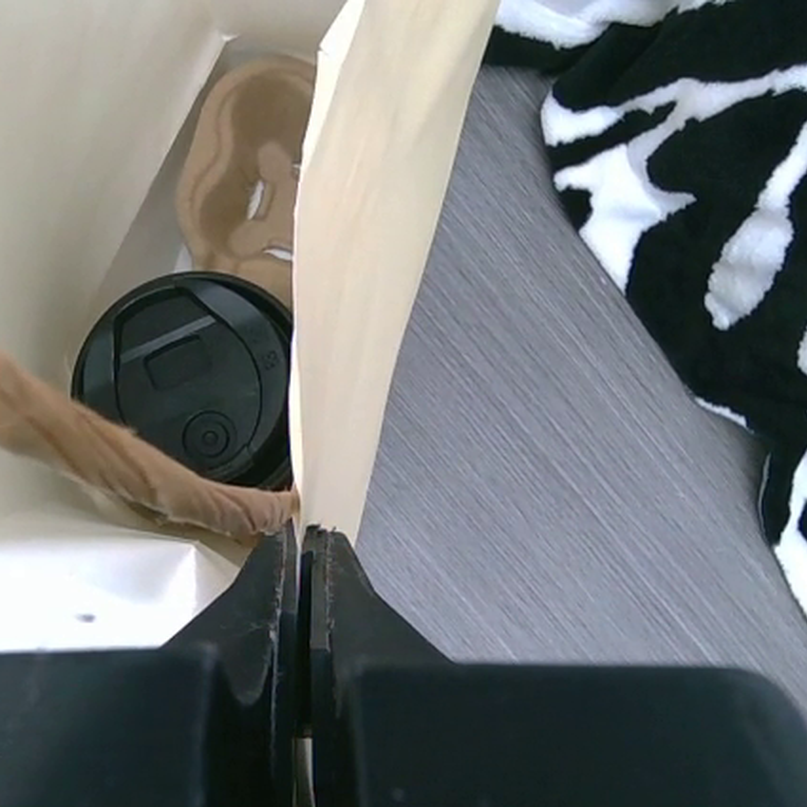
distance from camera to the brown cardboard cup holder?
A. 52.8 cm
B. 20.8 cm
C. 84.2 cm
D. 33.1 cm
D
